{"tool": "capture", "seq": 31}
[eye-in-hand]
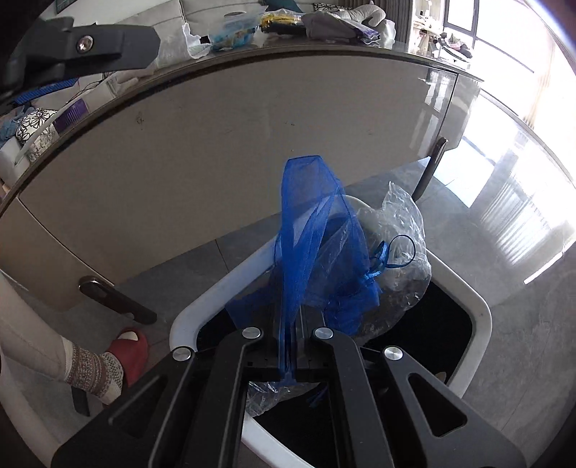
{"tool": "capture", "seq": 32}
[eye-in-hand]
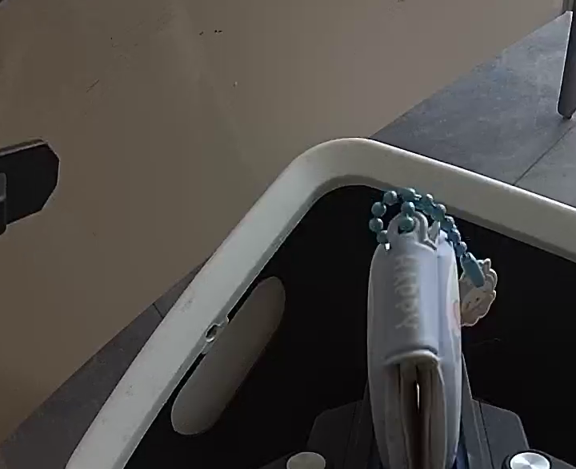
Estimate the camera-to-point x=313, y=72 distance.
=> 0.318 m
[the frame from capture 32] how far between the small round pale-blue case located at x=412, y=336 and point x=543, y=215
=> 0.117 m
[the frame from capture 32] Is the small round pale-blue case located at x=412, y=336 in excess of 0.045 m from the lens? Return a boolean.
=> True
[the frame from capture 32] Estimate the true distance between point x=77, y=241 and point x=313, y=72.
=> 0.186 m
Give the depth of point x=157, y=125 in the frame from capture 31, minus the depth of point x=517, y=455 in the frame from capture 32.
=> 0.089 m
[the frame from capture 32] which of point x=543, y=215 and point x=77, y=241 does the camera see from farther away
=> Point x=77, y=241
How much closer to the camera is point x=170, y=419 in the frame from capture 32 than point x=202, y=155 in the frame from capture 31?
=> 0.030 m
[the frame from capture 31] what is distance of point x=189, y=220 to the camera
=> 0.271 m
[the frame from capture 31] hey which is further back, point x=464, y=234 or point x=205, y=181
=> Point x=464, y=234
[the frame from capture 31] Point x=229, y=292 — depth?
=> 0.161 m
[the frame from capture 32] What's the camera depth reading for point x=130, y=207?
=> 0.297 m
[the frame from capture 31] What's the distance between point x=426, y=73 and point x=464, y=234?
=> 0.491 m
